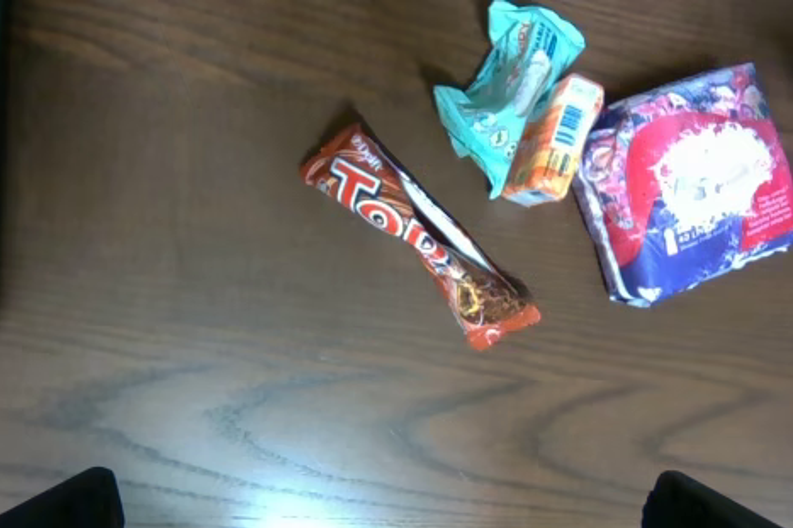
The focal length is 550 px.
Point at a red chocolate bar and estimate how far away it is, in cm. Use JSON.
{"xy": [350, 170], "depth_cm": 32.5}
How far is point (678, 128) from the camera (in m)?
0.35
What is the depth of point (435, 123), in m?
0.37
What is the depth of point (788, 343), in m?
0.42
